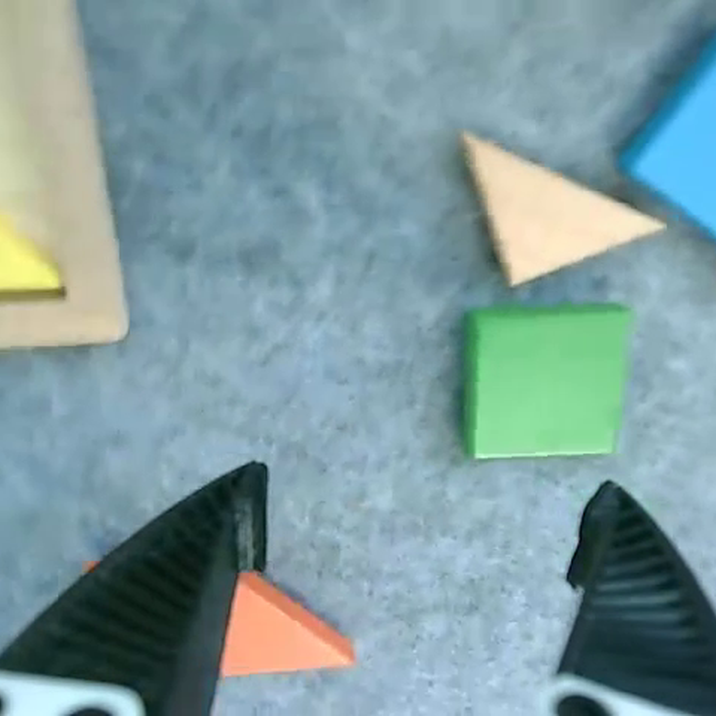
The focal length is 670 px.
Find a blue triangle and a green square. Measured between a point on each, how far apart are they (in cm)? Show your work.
Blue triangle: pixel (712, 140), depth ≈ 13.5 cm
Green square: pixel (546, 378), depth ≈ 15.1 cm
Gap across the image ≈ 5.5 cm
Depth gap = 15.1 − 13.5 = 1.6 cm
Straight-line distance = √(gap across the image² + depth gap²) = √(5.5² + 1.6²) = 5.7 cm
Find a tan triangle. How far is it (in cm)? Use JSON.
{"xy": [546, 223], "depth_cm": 14.0}
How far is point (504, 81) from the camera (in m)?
0.14
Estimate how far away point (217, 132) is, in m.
0.14
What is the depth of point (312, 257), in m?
0.15
